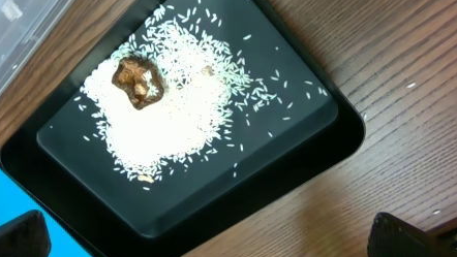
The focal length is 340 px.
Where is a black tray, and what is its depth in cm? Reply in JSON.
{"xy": [144, 227], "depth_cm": 36.1}
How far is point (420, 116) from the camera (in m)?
0.27
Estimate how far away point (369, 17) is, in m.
0.25
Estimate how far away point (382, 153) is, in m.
0.29
